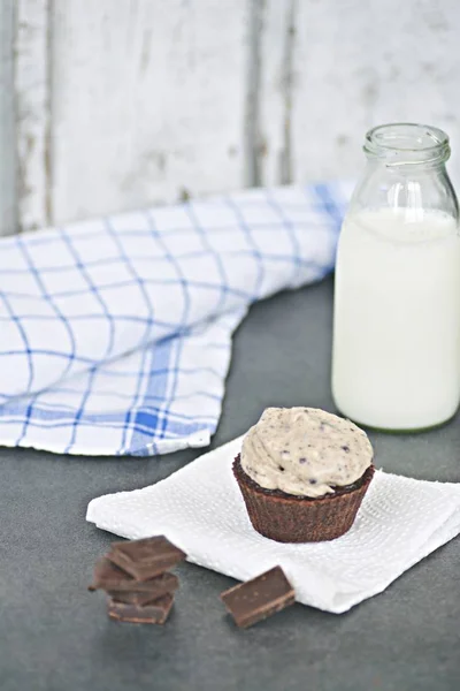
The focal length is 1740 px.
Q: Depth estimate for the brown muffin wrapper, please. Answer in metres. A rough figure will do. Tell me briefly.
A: 0.83 metres, roughly.
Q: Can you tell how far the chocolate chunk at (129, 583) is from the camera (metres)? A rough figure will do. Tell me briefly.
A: 0.78 metres or so.
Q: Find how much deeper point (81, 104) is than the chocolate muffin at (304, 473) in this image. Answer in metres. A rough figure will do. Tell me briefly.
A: Looks like 0.41 metres.
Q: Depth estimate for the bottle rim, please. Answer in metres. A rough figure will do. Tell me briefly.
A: 0.96 metres.
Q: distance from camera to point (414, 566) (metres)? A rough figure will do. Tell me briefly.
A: Approximately 0.84 metres.
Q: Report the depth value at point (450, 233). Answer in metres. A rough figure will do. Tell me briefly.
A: Looks like 0.95 metres.
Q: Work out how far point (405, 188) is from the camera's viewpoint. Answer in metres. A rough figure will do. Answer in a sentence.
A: It's about 0.95 metres away.
